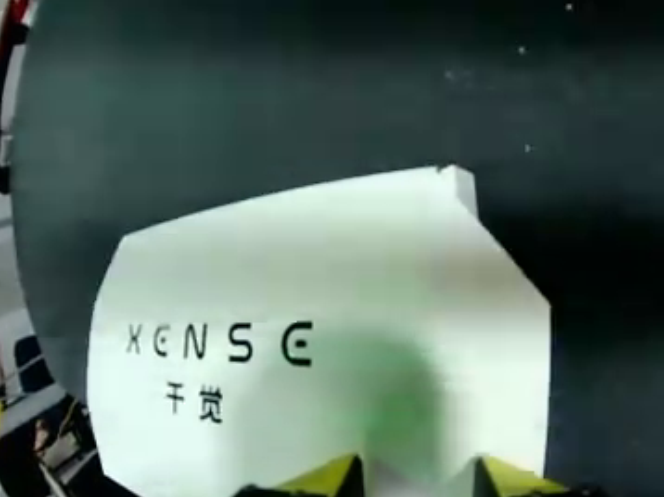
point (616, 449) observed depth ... 12.8 cm
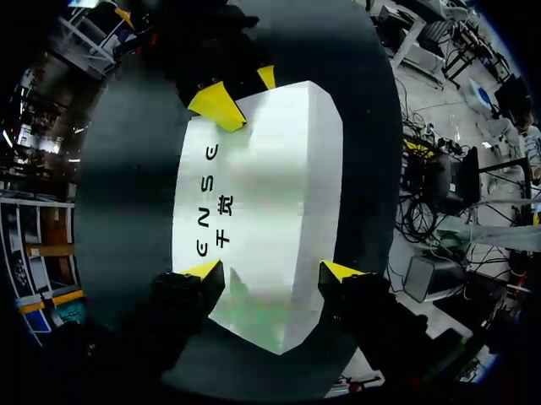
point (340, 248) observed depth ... 18.3 cm
